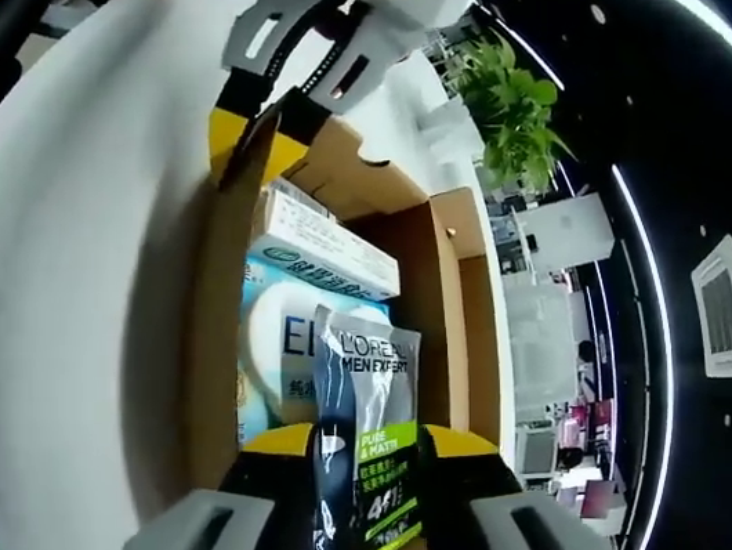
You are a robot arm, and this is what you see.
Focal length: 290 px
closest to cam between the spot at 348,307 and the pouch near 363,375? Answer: The pouch near 363,375.
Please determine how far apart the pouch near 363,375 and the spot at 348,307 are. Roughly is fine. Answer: 46 millimeters.
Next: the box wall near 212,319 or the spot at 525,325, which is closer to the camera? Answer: The box wall near 212,319.
